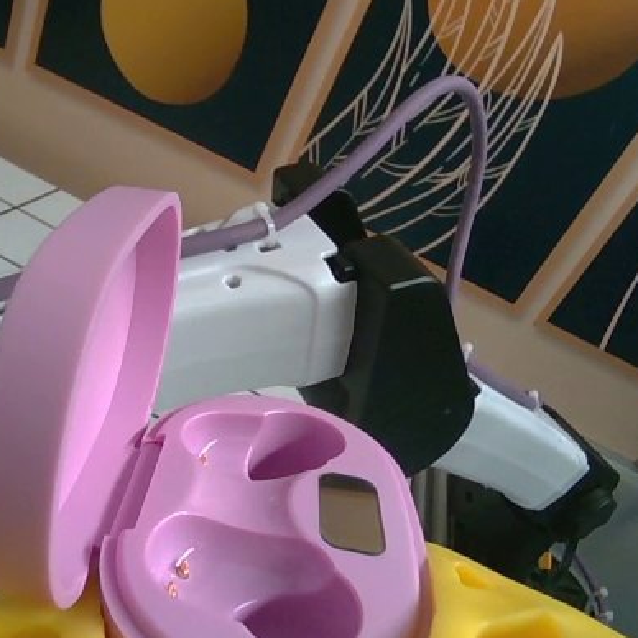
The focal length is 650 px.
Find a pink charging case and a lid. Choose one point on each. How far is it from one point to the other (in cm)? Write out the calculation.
Pink charging case: at (247, 525), depth: about 8.1 cm
Lid: at (71, 375), depth: about 6.3 cm
Difference in the image plane: about 2.6 cm
Depth difference = 8.1 - 6.3 = 1.8 cm
Straight-line distance = sqrt(difference in the image plane^2 + depth difference^2) = sqrt(2.6^2 + 1.8^2) = 3.2 cm
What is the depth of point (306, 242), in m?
0.239
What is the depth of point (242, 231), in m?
0.238
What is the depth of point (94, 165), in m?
0.841
